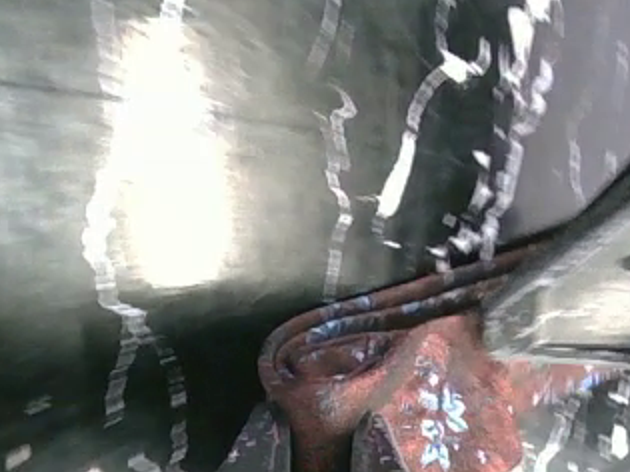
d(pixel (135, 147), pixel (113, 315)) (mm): 29
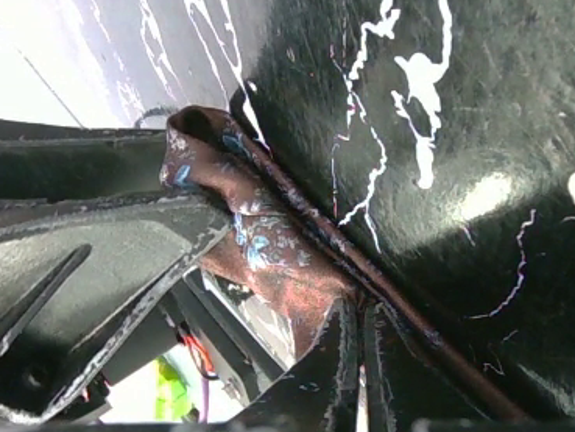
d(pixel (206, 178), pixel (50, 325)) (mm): 61
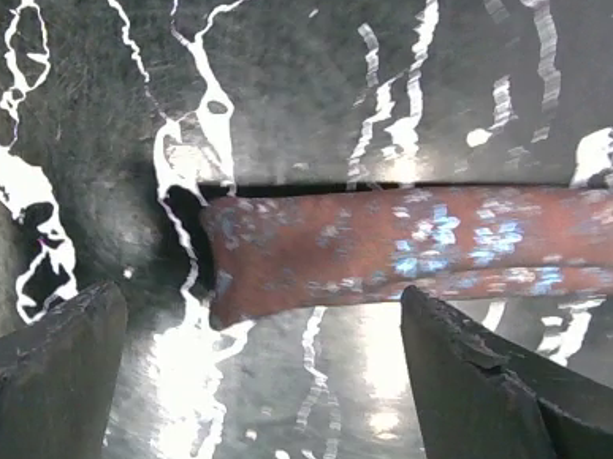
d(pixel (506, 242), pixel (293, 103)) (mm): 89
